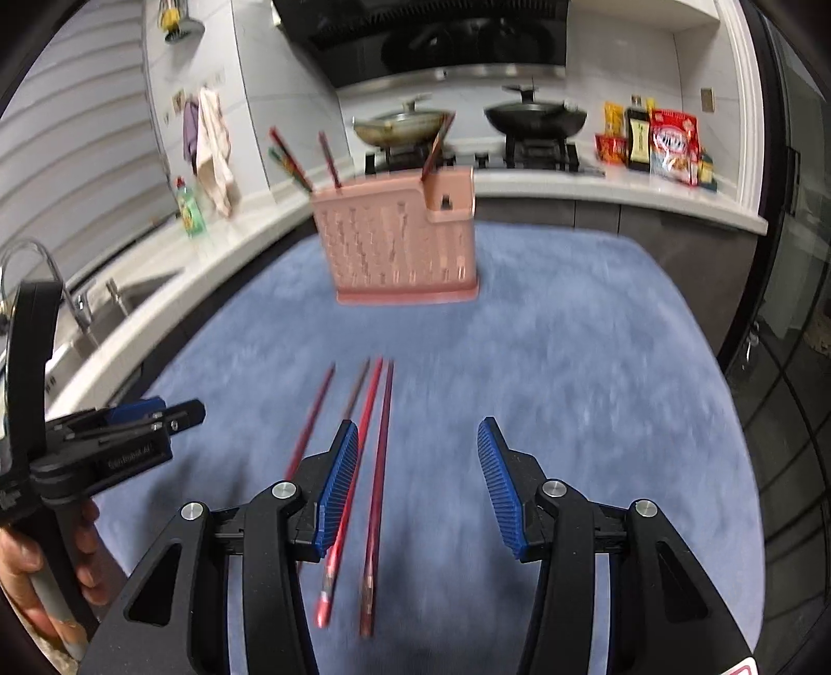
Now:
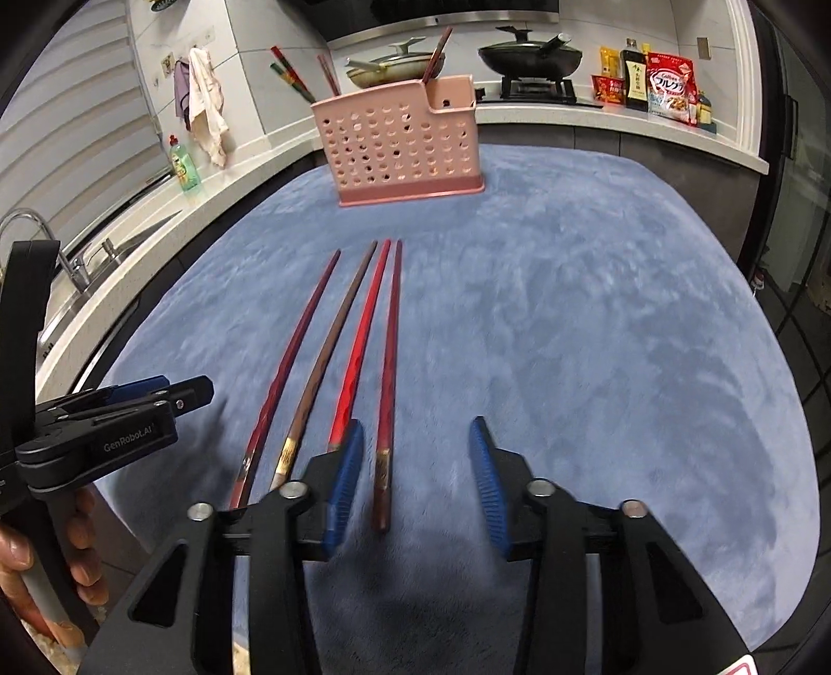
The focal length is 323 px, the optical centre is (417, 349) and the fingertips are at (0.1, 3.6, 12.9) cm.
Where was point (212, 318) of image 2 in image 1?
[214, 415]
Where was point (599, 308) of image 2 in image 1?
[570, 453]
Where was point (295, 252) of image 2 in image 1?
[293, 354]
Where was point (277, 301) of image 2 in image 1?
[276, 415]
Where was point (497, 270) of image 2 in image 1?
[479, 407]
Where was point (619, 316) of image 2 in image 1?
[588, 462]
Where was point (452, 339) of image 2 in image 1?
[431, 482]
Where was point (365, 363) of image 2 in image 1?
[355, 503]
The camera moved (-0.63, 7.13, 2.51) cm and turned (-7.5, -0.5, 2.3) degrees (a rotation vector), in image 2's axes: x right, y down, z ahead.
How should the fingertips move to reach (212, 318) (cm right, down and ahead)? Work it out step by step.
In image 1: (214, 415)
Lens distortion: too large to triangulate
Depth ≈ 26.6 cm
Right of the camera ≈ -19.9 cm
Down from the camera ≈ -3.0 cm
Offset = (right, down, depth) - fingertips = (-19.9, -3.0, 26.6) - (0.1, 3.6, 12.9) = (-20.0, -6.6, 13.7) cm
Between the fingers? no
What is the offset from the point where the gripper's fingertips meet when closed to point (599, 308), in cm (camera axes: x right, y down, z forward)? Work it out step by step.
In image 1: (570, 453)
Lens distortion: too large to triangulate
Depth ≈ 19.2 cm
Right of the camera ≈ 12.3 cm
Down from the camera ≈ -2.8 cm
Offset = (right, down, depth) - fingertips = (12.3, -2.8, 19.2) - (0.1, 3.6, 12.9) = (12.2, -6.4, 6.3) cm
Between the fingers? no
